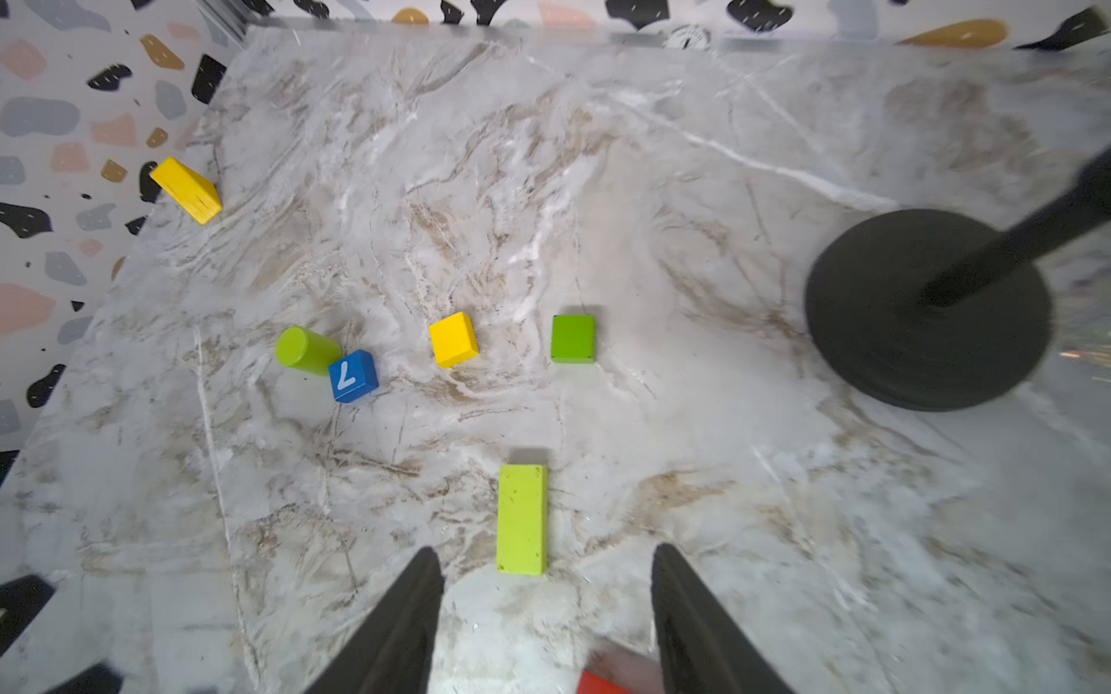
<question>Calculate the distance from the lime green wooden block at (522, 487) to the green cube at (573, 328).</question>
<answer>10.4 centimetres.</answer>
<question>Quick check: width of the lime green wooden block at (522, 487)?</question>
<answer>3.1 centimetres.</answer>
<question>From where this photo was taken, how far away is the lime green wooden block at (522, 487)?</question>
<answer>25.1 centimetres.</answer>
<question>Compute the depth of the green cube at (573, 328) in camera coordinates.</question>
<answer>26.9 centimetres.</answer>
